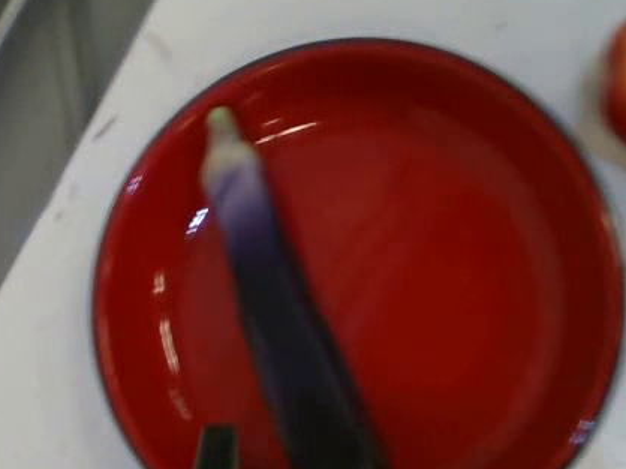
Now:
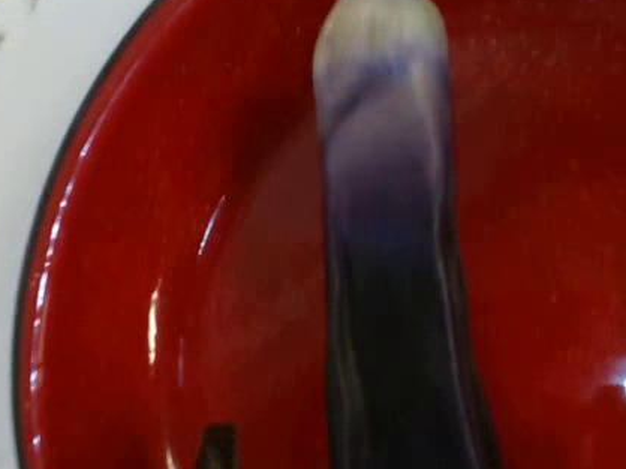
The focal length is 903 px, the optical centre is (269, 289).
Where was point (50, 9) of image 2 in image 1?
[81, 195]
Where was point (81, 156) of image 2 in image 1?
[108, 250]
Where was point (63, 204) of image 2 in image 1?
[103, 274]
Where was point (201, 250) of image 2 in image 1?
[176, 289]
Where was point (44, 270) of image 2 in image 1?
[99, 307]
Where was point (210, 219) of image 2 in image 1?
[177, 273]
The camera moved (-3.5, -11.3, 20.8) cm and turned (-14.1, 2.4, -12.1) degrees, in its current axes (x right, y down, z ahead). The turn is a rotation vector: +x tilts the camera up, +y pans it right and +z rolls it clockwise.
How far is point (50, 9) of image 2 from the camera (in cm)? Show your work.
In image 1: (81, 195)
Lens distortion: small
Corrected for the turn = (81, 195) rotated by (14.1, -2.4, 12.1) degrees = (78, -86)
Shift in y = -86 - 9 = -95 px
Pixels from centre = -86 - 289 = -375 px
Depth = (focal length * move down - pixels from centre * move ahead) / shift = (903 * (-11.3) - (-375) * 20.8) / (-95) = (-10203.9 - (-7800)) / (-95) = -2403.9 / (-95) = 25.3 cm
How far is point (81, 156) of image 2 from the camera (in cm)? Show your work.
In image 1: (108, 250)
Lens distortion: small
Corrected for the turn = (108, 250) rotated by (14.1, -2.4, 12.1) degrees = (97, -19)
Shift in y = -19 - 156 = -175 px
Pixels from centre = -19 - 289 = -308 px
Depth = (focal length * move down - pixels from centre * move ahead) / shift = (903 * (-11.3) - (-308) * 20.8) / (-175) = (-10203.9 - (-6406.4)) / (-175) = -3797.5 / (-175) = 21.7 cm
